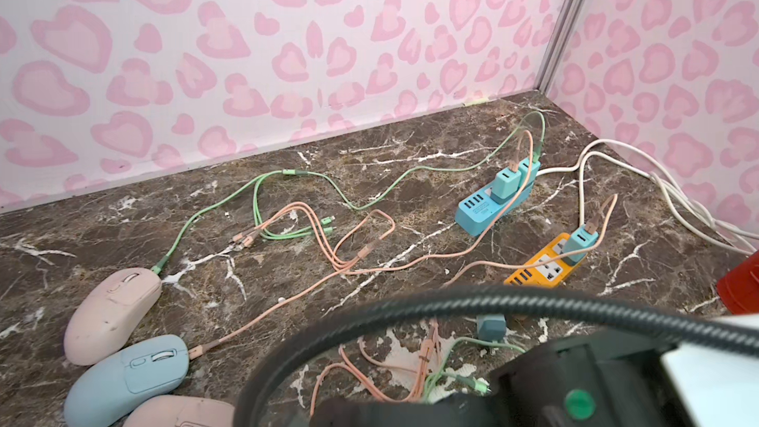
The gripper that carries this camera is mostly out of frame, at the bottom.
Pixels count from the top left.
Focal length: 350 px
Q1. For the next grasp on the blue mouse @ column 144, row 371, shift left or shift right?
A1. left

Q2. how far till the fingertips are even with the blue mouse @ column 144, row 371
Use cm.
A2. 19 cm

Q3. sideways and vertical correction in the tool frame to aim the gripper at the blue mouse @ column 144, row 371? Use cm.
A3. left 28 cm, down 20 cm

